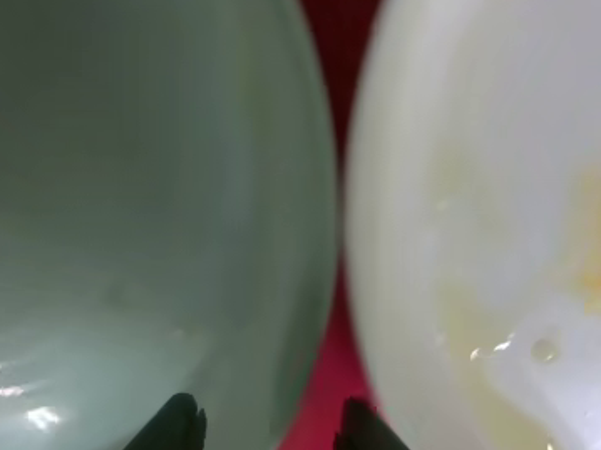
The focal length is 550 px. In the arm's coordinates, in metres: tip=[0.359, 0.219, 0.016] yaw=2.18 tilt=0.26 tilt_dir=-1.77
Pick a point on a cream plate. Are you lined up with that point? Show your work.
Cream plate: pixel (538, 176)
Where the gripper would land: (284, 359)
Gap right in the picture ≈ 0.047 m
Gap up in the picture ≈ 0.041 m
Picture right, in the arm's axes = (cos(yaw), sin(yaw)) = (cos(2.18), sin(2.18)) = (-0.572, 0.820)
Picture up, in the arm's axes = (-sin(yaw), cos(yaw)) = (-0.820, -0.572)
Move = gap right * picture right + gap up * picture up = 0.047 * (-0.572, 0.820) + 0.041 * (-0.820, -0.572) = (-0.061, 0.015) m
Target = tip + move = (0.359, 0.219) + (-0.061, 0.015) = (0.298, 0.234) m
Length of the move = sqrt((-0.061)^2 + 0.015^2) = 0.063 m
Lined up (within 0.02 m)? 0.063 >= 0.02, so no
